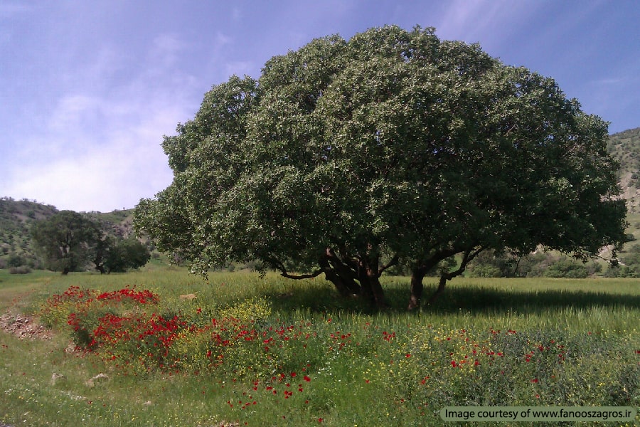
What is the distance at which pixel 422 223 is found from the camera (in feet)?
43.7

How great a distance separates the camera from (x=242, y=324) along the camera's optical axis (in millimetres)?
11367

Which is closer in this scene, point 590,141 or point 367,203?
point 367,203

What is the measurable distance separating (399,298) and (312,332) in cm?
772

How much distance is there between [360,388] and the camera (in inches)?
306

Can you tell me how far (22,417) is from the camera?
22.7ft

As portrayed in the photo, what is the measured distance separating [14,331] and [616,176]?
25566mm

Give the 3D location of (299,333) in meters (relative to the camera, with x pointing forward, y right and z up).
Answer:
(10.34, -0.53, -3.13)

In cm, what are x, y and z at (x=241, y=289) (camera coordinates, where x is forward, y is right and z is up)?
(1788, -355, -342)

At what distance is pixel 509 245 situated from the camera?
14.1 meters

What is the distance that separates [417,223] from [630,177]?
8007 cm

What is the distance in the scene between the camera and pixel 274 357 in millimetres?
9617

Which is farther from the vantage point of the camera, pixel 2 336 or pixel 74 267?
pixel 74 267

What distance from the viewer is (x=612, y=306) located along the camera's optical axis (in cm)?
1376

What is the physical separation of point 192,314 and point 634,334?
12452 millimetres

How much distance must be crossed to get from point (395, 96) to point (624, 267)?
52.0 meters

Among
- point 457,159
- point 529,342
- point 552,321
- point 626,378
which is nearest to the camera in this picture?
point 626,378

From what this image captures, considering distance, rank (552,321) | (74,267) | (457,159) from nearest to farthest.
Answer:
(552,321) < (457,159) < (74,267)

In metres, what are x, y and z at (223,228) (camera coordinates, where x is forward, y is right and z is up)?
(12.32, -3.00, -0.45)

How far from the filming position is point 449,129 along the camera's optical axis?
39.9 ft

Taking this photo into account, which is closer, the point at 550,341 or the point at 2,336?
the point at 550,341

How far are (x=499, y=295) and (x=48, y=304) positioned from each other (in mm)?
20397

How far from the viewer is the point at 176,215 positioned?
15.1m
